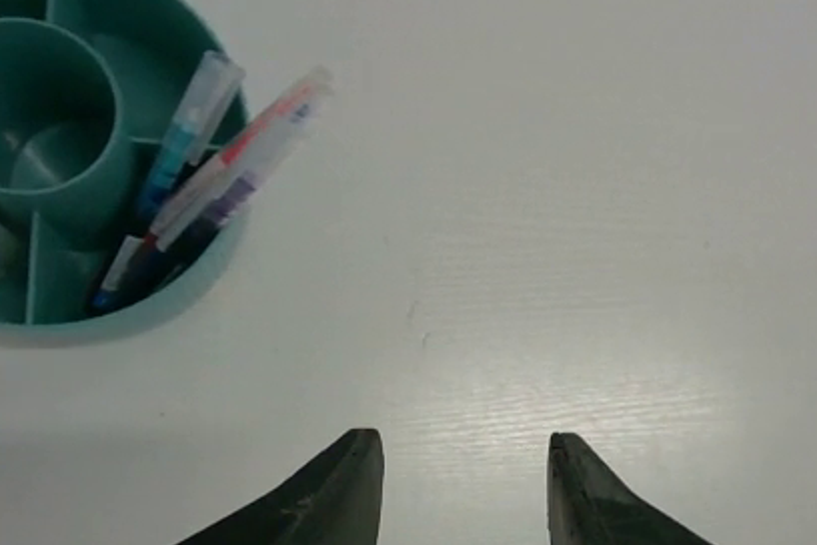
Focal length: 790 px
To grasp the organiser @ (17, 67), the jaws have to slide left.
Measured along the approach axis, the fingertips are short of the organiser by 19.0 centimeters.
